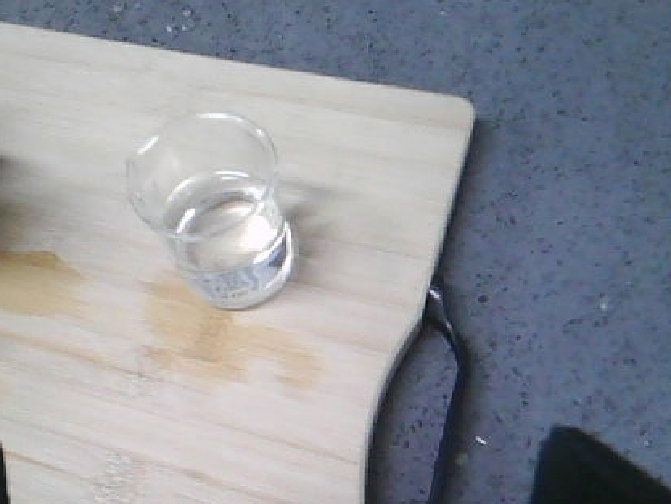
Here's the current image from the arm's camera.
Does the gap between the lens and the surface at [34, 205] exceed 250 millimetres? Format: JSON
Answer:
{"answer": true}
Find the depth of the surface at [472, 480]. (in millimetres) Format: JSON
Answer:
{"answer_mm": 274}
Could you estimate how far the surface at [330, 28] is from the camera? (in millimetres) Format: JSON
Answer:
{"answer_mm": 381}
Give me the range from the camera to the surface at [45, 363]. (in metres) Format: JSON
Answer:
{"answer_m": 0.287}
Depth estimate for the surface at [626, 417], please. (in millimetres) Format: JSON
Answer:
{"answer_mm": 281}
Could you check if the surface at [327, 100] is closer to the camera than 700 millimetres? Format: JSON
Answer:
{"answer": true}
